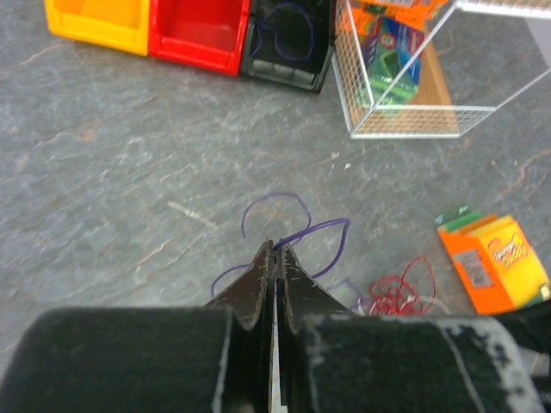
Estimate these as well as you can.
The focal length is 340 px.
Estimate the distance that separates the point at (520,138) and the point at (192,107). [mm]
561 mm

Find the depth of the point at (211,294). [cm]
40.0 cm

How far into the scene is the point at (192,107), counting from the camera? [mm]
465 mm

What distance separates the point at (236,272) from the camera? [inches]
16.3 in

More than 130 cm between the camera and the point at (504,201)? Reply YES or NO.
NO

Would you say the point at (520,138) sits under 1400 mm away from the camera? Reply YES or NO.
YES

